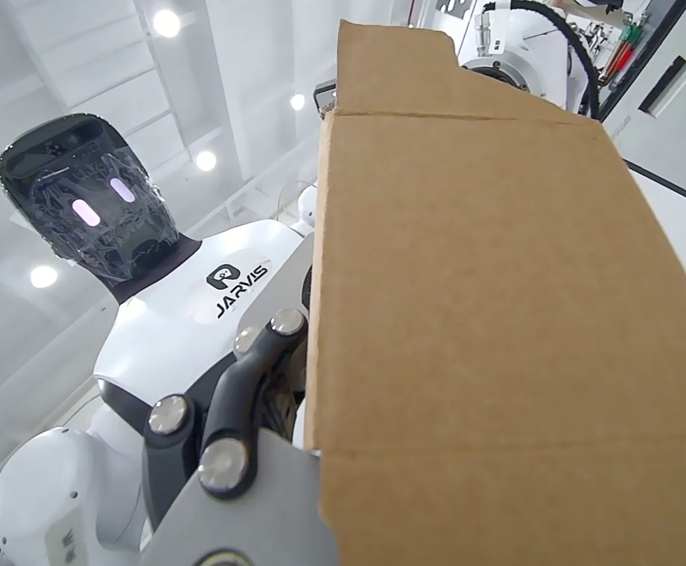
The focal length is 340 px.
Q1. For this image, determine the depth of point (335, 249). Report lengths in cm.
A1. 6.6 cm.

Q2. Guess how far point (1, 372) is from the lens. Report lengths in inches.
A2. 155.2 in.

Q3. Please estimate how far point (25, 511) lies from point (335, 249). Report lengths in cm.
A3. 42.4 cm.

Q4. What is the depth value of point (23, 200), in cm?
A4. 37.9 cm.

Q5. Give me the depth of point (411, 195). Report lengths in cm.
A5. 7.2 cm.

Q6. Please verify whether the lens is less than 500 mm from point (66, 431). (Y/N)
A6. Y.

